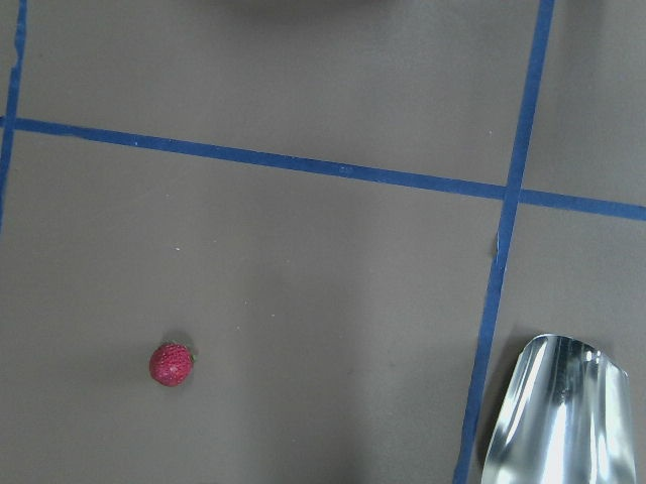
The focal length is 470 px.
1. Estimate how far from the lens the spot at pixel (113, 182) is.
0.369 metres
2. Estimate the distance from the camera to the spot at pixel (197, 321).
0.366 metres
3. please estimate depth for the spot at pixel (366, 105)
0.343 metres
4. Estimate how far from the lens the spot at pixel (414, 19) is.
0.336 metres
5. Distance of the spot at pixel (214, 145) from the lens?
0.358 metres
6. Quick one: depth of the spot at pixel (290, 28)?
0.347 metres
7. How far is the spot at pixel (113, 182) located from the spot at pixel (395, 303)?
0.239 metres
